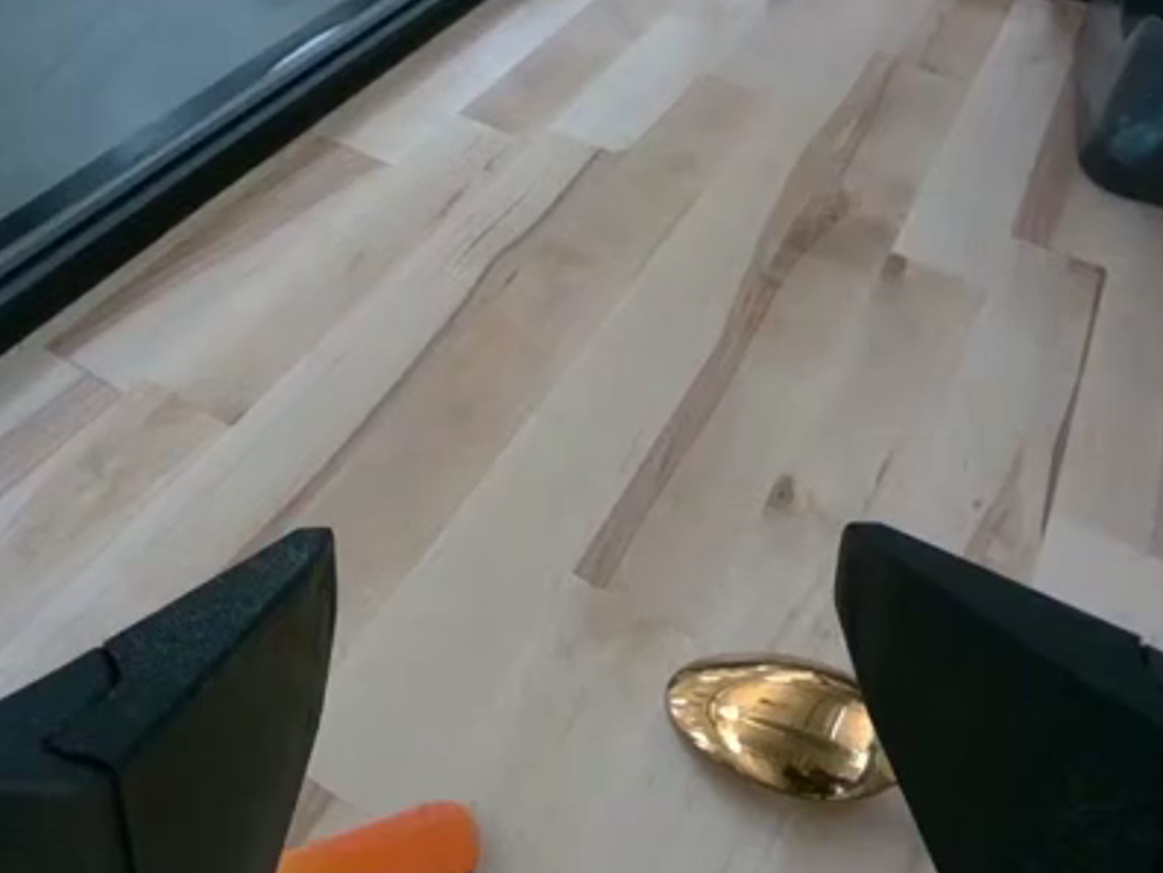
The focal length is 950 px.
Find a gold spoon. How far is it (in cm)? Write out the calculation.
Position in the image: (766, 710)
Edge pixels: (765, 783), (805, 663)
Apparent span = √((805 - 765)² + (783 - 663)²) = 126 px
Physical span ≈ 3.8 cm
Depth = focal length × physical span / apparent span = 950 × 3.8 / 126 = 28.7 cm
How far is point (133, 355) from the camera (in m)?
0.365
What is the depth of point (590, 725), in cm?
27.6
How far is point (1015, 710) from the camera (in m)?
0.075
